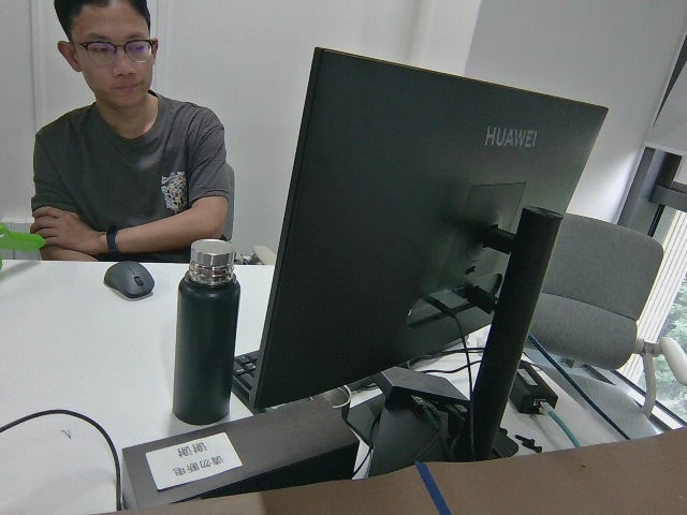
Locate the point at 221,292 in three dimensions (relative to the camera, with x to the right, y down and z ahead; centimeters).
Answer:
(-13.9, 4.1, 56.0)

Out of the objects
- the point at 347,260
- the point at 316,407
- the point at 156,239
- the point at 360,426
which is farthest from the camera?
the point at 156,239

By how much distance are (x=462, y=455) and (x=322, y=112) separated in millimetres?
448

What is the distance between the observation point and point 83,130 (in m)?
1.11

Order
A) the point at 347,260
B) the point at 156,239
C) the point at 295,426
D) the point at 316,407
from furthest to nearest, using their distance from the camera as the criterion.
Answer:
the point at 156,239 → the point at 316,407 → the point at 295,426 → the point at 347,260

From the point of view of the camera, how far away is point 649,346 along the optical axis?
1.42 meters

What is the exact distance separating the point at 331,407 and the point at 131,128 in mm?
851

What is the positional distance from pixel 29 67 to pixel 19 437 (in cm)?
174.1

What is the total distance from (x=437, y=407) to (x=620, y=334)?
1027mm

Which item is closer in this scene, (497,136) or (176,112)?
(497,136)

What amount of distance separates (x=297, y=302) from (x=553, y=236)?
10.52 inches

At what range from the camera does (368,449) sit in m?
0.62

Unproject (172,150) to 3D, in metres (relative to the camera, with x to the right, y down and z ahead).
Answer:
(-0.409, -0.249, 1.176)

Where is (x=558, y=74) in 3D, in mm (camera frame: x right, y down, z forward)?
(762, -647, 1766)

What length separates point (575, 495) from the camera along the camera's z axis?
1.528 feet

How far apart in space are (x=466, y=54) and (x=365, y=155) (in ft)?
4.69

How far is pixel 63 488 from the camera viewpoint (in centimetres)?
50.2

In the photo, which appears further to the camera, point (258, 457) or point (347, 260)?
point (258, 457)

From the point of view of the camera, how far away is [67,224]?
109.2 cm

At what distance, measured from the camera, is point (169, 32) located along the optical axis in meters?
1.94

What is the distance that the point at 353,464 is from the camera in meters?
0.55

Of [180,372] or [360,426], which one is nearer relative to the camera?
[180,372]

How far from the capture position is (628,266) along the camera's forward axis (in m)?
1.44
